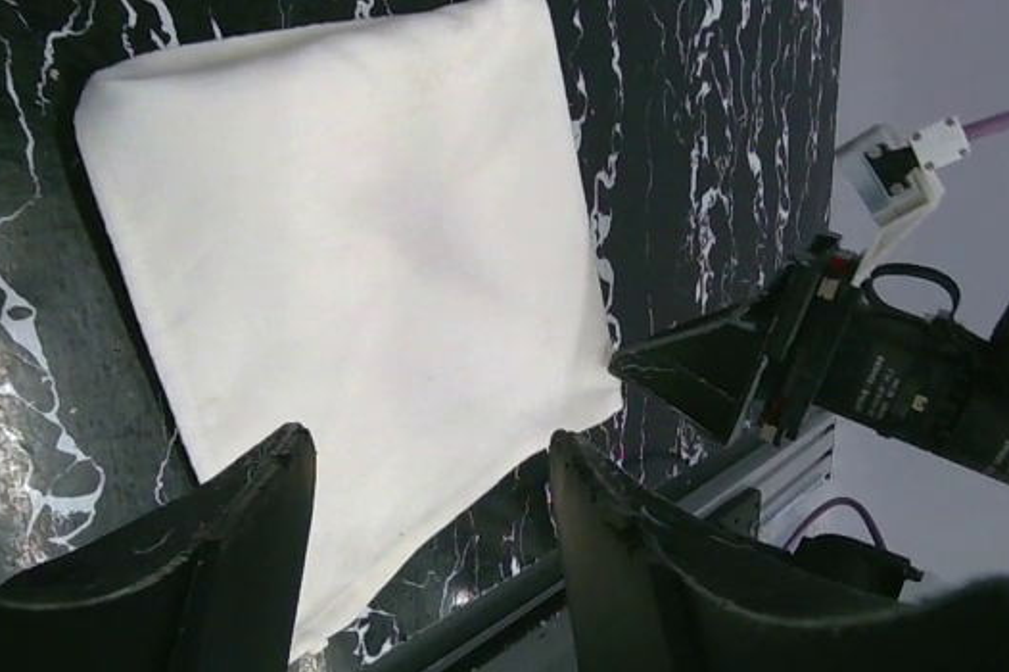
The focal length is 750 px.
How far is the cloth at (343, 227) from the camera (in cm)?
34.4
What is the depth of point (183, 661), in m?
0.075
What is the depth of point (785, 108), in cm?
62.7
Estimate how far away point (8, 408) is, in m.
0.240
